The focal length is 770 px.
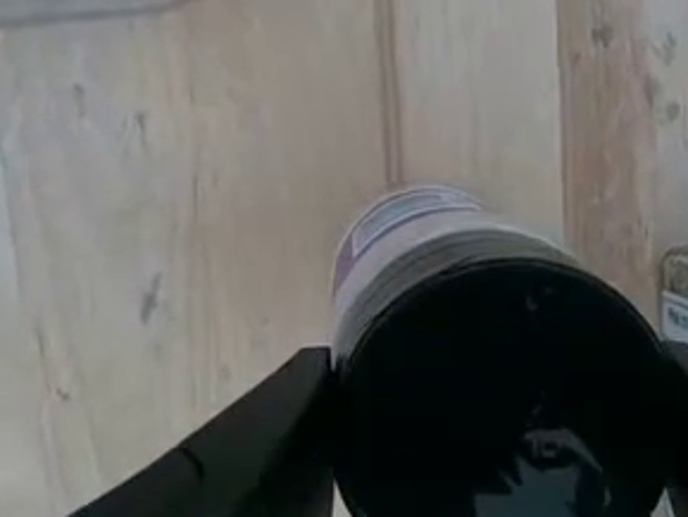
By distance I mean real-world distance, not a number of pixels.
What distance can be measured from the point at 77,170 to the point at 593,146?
133mm

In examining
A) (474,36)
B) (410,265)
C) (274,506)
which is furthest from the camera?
(474,36)

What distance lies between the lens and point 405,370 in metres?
0.091

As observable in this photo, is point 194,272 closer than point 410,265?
No

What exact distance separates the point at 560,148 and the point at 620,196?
0.071ft

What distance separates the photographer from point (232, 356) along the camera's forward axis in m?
0.207

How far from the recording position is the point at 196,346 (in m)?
0.206

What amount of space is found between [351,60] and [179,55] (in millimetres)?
42

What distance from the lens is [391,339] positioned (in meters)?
0.091

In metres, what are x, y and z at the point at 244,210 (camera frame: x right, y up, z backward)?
(-0.025, 0.012, -0.201)

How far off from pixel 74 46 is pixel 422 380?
141 millimetres

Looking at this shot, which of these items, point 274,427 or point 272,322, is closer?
point 274,427

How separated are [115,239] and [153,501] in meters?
0.143

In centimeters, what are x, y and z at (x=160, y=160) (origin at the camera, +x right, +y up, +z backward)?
(-4.5, 2.5, -19.8)

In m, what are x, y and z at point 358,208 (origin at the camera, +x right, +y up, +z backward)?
(0.004, 0.013, -0.202)

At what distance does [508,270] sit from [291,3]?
0.126 meters

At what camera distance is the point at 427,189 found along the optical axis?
0.645 feet

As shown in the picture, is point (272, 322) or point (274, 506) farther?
point (272, 322)

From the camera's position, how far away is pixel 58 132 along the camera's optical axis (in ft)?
0.642

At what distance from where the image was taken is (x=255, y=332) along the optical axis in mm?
206

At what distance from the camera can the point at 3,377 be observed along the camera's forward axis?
0.675 feet

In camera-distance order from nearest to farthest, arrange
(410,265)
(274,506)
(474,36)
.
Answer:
(274,506)
(410,265)
(474,36)

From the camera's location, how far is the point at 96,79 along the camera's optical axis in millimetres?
194
